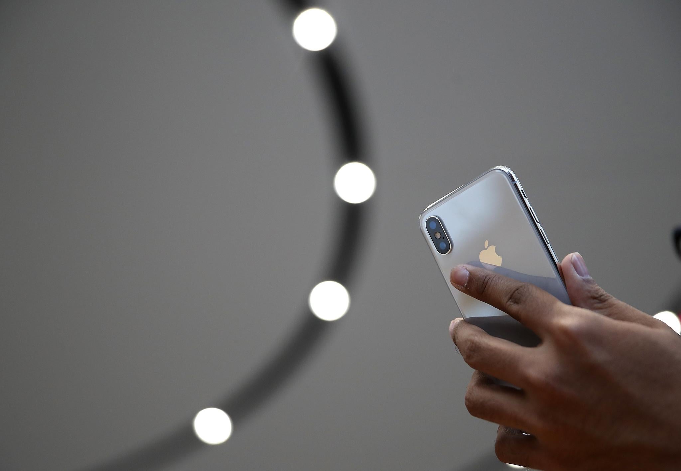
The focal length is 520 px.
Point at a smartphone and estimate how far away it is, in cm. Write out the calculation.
Location: (492, 246)
Endpoints: (466, 184), (534, 345)
Span in pixels = sqrt((534 - 466)**2 + (345 - 184)**2) = 175 px
Real span ~ 11.8 cm
Depth = focal length * real span / span in pixels = 520 * 11.8 / 175 = 35.1 cm
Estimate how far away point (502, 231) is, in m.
0.352
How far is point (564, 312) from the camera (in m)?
0.256
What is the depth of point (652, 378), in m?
0.245
